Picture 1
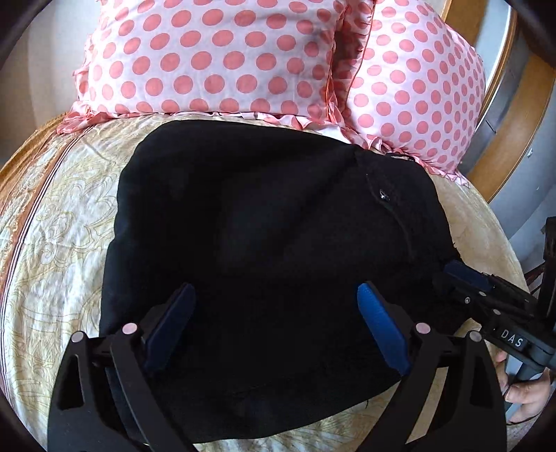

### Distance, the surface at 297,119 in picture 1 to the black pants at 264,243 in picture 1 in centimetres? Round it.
The Euclidean distance from the surface at 297,119 in picture 1 to the black pants at 264,243 in picture 1 measures 24 cm.

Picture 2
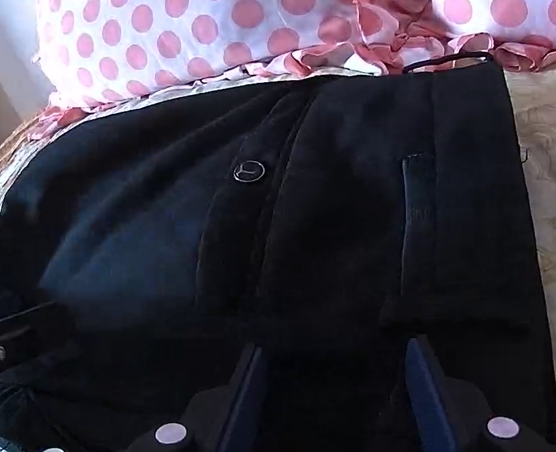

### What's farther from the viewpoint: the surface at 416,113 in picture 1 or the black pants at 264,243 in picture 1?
Of the surface at 416,113 in picture 1 and the black pants at 264,243 in picture 1, the more distant from the viewpoint is the surface at 416,113 in picture 1.

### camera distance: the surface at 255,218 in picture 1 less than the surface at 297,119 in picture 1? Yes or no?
Yes

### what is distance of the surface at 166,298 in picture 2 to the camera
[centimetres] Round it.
From the lens, the surface at 166,298 in picture 2 is about 16 cm away.

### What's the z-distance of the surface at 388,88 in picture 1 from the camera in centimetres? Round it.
From the lens, the surface at 388,88 in picture 1 is about 29 cm away.

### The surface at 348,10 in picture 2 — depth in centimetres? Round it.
The z-distance from the camera to the surface at 348,10 in picture 2 is 31 cm.

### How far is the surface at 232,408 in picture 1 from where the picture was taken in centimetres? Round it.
Seen from the camera, the surface at 232,408 in picture 1 lies at a depth of 8 cm.

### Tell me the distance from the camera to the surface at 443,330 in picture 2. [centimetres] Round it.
The surface at 443,330 in picture 2 sits 11 cm from the camera.

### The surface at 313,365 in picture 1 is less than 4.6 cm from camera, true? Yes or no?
No

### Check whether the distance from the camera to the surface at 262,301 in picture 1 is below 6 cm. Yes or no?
No

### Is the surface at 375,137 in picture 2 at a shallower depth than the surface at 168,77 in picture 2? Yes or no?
Yes

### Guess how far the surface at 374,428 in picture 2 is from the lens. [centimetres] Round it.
The distance from the camera to the surface at 374,428 in picture 2 is 10 cm.

